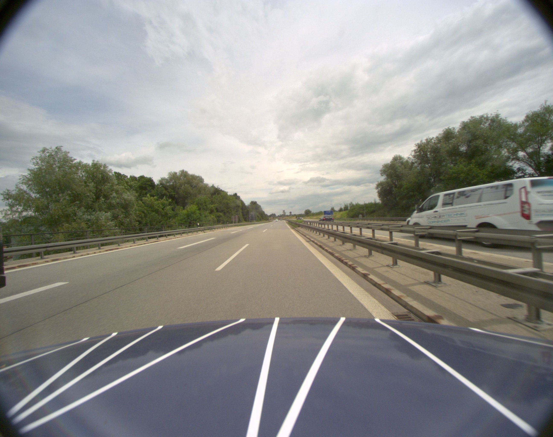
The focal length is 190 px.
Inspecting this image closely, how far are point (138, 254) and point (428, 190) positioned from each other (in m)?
35.5

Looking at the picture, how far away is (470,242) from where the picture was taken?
13.6ft

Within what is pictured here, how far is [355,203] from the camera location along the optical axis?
66976mm

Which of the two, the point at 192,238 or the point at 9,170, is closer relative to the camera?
the point at 9,170

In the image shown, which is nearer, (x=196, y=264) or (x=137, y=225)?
(x=196, y=264)

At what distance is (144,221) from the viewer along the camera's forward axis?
103ft

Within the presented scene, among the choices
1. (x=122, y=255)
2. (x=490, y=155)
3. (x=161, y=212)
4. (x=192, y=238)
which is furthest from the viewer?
(x=161, y=212)

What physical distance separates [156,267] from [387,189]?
46.6 m

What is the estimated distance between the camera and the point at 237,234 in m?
21.1

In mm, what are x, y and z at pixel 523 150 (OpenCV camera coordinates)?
(24857, -7099, 19599)

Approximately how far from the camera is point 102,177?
27910 millimetres

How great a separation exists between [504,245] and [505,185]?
28999 mm

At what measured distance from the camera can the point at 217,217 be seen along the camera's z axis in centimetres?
4736

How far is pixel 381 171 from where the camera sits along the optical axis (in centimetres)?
4671

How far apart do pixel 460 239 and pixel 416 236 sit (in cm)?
99

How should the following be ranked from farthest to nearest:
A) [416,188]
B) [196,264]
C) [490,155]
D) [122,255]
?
[416,188] > [490,155] > [122,255] > [196,264]

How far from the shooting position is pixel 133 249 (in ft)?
39.1

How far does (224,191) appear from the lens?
6231cm

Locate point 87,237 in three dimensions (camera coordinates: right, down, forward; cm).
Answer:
(-1122, 98, 1146)

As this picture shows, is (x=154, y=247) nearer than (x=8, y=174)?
No

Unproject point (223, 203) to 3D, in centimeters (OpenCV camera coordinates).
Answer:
(-1454, -453, 5219)

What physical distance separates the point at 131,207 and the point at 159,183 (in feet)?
96.5

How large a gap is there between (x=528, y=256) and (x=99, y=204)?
120 ft
